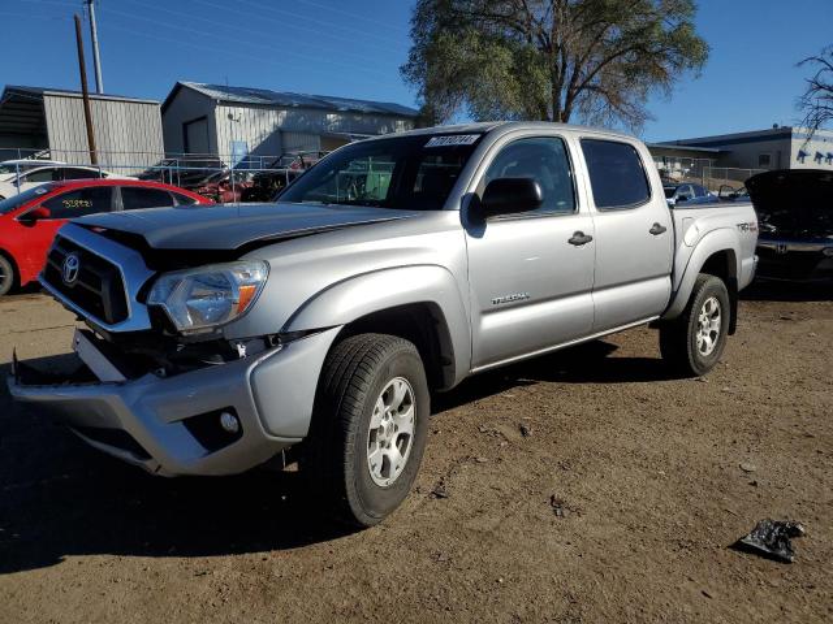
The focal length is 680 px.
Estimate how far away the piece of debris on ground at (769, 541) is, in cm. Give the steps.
Edge pixels: (735, 542), (794, 559)
Real size ≈ 27.4 cm
Size in pixels = √((794 − 735)² + (559 − 542)²) = 61 px
Distance = focal length × real size / size in pixels = 680 × 27.4 / 61 = 305.4 cm
